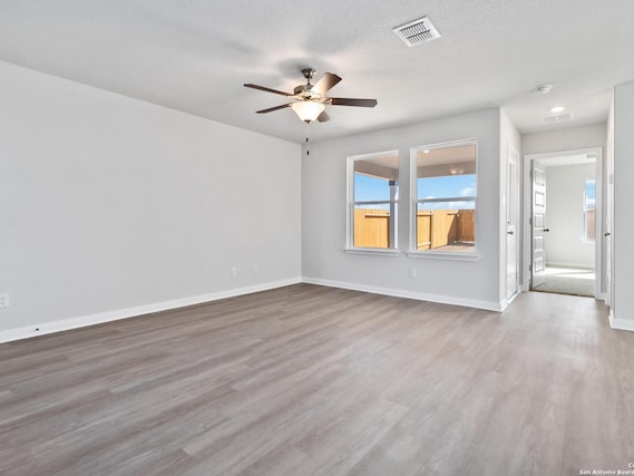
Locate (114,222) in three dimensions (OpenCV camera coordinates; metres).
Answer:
(-2.39, -0.18, 3.98)

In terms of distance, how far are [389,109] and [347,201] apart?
1.88m

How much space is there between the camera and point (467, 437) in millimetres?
1792

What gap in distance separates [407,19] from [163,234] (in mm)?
3678

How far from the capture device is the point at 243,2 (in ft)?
7.56

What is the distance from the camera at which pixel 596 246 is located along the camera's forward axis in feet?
16.9

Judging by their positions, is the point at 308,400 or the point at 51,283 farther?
the point at 51,283

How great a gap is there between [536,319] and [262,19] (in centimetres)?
426

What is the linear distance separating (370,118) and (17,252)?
4407 mm

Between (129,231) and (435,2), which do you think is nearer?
(435,2)

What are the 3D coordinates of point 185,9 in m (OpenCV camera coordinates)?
(-0.93, -1.61, 2.38)

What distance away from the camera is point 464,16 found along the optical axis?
2.41 m

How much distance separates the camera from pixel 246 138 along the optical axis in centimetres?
548

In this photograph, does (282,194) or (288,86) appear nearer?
(288,86)

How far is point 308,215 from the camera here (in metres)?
6.46

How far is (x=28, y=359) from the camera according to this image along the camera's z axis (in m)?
2.83

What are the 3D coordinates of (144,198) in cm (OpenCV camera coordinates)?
(-217, -49, 425)

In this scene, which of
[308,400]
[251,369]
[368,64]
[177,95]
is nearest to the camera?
[308,400]

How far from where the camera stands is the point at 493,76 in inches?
134

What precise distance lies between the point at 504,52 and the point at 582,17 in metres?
0.59

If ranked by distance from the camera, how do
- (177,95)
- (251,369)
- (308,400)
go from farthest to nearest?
1. (177,95)
2. (251,369)
3. (308,400)

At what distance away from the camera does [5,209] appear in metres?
3.24

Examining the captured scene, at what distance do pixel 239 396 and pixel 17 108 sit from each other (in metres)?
3.49
